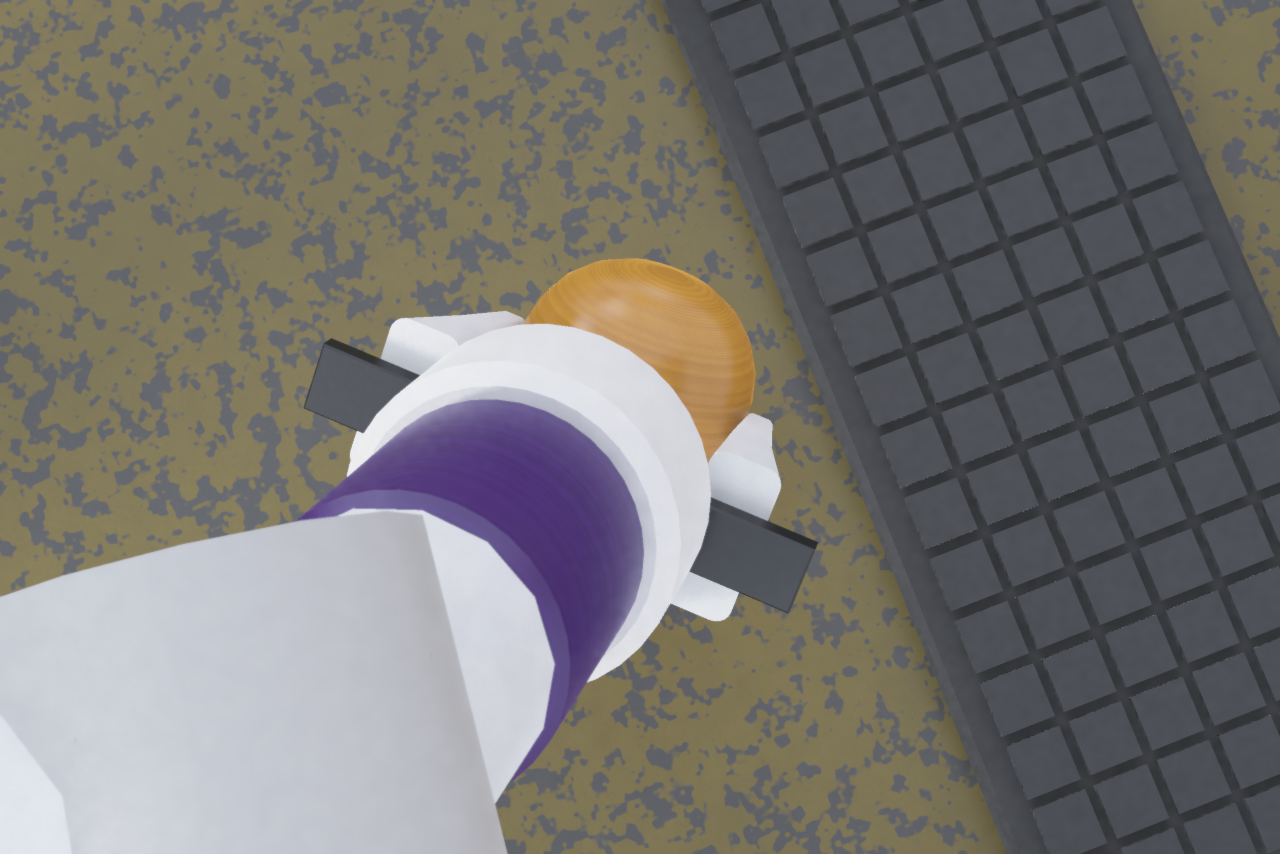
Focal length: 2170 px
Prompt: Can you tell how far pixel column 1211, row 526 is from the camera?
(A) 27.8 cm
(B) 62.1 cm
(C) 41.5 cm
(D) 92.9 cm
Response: (B)

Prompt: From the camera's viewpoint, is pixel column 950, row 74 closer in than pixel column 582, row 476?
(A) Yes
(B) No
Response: (B)

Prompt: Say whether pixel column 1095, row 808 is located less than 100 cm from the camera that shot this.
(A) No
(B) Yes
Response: (B)

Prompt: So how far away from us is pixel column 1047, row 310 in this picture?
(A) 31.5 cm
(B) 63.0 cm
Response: (B)

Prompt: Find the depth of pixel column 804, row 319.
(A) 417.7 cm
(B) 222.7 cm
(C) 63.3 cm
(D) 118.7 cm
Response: (C)

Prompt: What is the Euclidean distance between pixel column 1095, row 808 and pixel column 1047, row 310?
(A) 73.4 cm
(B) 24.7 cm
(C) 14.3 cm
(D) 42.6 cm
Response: (C)

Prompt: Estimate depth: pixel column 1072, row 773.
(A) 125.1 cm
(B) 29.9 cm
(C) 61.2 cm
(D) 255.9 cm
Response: (C)

